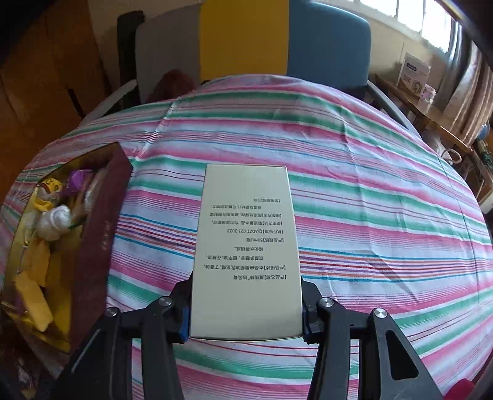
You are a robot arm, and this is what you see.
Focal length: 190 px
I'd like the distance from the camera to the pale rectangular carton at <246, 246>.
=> It's roughly 8.9 centimeters from the lens.
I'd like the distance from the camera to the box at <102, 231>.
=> It's roughly 16.7 centimeters from the lens.
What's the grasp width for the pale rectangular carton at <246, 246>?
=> About 5.0 centimeters across.
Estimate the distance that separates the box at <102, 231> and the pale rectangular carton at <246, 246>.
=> Close to 17.8 centimeters.
